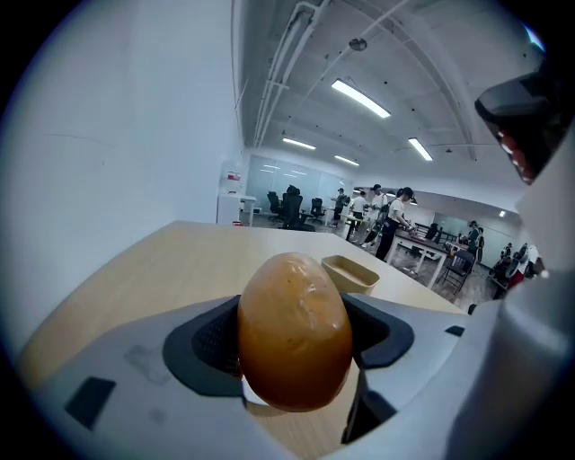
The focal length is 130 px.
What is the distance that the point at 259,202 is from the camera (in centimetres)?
459.4

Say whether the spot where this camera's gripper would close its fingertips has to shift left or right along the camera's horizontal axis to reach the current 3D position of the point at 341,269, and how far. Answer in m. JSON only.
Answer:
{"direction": "right", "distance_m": 0.165}

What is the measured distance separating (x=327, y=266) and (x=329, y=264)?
3.19 inches

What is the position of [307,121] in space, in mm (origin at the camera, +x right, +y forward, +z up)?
(627, 3659, 3460)

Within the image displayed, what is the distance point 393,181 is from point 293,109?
13.776ft

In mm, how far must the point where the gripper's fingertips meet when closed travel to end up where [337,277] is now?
249

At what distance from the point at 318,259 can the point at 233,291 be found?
33.4 centimetres

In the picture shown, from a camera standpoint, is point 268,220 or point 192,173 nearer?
point 192,173

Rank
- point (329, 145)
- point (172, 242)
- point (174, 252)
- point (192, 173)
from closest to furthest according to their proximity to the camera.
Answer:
point (174, 252)
point (172, 242)
point (192, 173)
point (329, 145)

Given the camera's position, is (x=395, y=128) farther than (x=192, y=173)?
Yes

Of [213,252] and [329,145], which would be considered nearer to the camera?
[213,252]

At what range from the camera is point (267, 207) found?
15.397 ft

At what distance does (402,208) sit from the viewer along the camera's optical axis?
5.698 feet

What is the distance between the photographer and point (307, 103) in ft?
9.045

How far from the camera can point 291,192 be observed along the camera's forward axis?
7.320ft

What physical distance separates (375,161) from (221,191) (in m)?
5.756

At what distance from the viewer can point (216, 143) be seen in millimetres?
1099

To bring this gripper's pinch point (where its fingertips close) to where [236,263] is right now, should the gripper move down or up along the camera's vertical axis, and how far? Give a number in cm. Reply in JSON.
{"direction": "down", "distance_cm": 4.6}

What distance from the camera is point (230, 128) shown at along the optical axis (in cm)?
147.3

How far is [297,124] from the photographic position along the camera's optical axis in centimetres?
390.8

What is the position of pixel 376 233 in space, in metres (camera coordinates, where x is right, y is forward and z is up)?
(1.558, 2.130, -0.072)

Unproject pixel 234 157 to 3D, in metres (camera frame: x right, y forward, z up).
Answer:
(-1.096, 2.493, 1.474)

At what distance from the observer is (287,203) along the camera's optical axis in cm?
219.6

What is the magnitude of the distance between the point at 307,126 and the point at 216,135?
411.2 centimetres

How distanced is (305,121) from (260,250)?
485.1 centimetres

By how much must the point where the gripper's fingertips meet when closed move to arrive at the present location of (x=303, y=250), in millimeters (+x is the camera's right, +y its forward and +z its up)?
(55, 450, -36)

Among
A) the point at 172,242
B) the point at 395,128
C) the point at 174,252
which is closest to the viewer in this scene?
the point at 174,252
